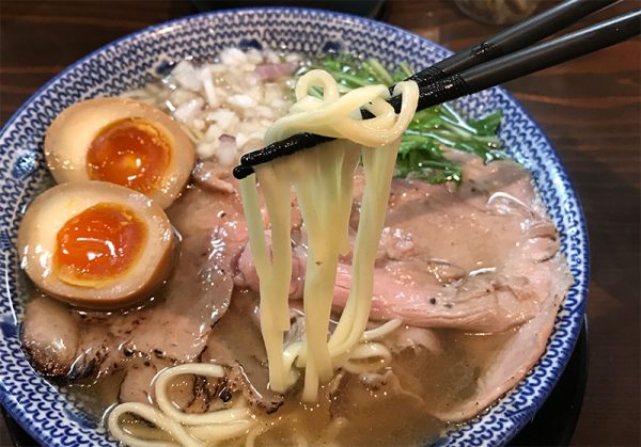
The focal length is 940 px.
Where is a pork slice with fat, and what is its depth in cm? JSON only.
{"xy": [161, 314], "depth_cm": 30.4}
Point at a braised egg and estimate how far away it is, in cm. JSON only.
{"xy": [95, 244], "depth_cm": 30.7}
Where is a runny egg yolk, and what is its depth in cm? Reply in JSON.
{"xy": [98, 244], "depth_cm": 30.6}
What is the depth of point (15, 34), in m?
0.422
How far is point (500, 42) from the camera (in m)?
0.269
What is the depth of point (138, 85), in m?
0.379
